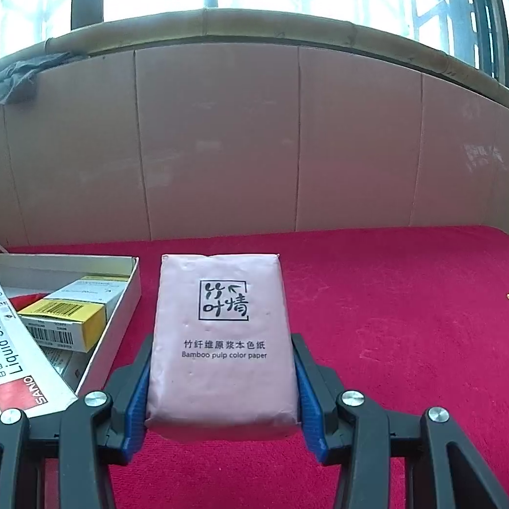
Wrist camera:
Moving the sealant carton seen at column 3, row 348 horizontally to reach the white box seen at column 125, row 295: right or left?
Answer: right
With the camera as the reference point, is the pink tissue pack farther or closer than the white box seen at column 125, row 295?
Answer: closer
Using the wrist camera's axes, express the position of the white box seen at column 125, row 295 relative to the red cloth seen at column 398, row 314 as left/right, up/down and forward/back distances. In millimetres, please. Use signs: + is right and down and forward.
Answer: [-227, -22, -18]
Across the image, toward the red cloth seen at column 398, row 314, which way does the pink tissue pack need to go? Left or right?
Answer: right
Would the gripper, opening to 30 millimeters, be wide enough for the pink tissue pack?
Answer: no
Moving the pink tissue pack toward the yellow carton seen at column 66, row 324: is that a move to the left or to the right in this view?
Answer: left
Suppose the red cloth seen at column 398, row 314 doesn't move. Would the sealant carton seen at column 3, row 348 have to travel farther from the camera or closer to the camera to reach it?
Answer: farther
